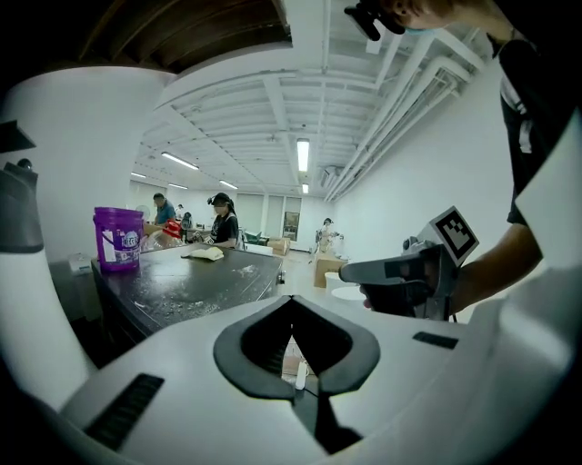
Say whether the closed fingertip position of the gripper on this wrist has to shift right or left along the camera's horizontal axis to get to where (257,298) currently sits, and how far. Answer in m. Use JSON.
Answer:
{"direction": "left", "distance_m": 0.081}

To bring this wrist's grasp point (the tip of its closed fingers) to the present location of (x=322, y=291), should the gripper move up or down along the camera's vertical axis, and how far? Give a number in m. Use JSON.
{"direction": "down", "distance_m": 1.214}

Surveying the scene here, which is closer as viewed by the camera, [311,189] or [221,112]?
[221,112]

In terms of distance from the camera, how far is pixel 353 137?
197.6 cm

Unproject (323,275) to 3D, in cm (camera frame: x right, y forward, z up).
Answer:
(73.0, 283.2, -96.1)

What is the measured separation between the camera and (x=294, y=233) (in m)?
4.762

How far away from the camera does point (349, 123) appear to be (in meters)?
1.649

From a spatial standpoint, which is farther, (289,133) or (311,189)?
(311,189)

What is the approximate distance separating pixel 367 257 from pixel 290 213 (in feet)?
9.990

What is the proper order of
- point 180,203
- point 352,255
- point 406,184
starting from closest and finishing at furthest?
point 406,184
point 352,255
point 180,203

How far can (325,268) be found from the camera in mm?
2832

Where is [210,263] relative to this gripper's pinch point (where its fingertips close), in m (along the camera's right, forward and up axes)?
(-0.300, 0.352, -0.068)

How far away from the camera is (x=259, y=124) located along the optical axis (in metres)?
1.934

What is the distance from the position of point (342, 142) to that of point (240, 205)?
3.830 meters

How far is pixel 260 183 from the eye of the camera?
15.064 ft

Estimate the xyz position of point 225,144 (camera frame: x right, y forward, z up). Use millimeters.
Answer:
(-1401, 2595, 1919)

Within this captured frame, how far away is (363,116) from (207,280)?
2.411 meters

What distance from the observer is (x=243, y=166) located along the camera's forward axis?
149.02 inches

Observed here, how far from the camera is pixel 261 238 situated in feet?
15.694

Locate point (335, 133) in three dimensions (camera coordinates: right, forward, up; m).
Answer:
(0.768, 1.956, 1.652)

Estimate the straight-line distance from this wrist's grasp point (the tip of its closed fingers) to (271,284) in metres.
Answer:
0.322

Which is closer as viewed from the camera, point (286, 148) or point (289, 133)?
point (289, 133)

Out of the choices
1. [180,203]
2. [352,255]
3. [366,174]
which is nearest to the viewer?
[366,174]

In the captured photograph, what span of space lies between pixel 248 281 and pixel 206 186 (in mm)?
5144

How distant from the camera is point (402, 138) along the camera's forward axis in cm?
132.9

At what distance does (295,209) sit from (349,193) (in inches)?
73.91

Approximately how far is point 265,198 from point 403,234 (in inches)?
164.20
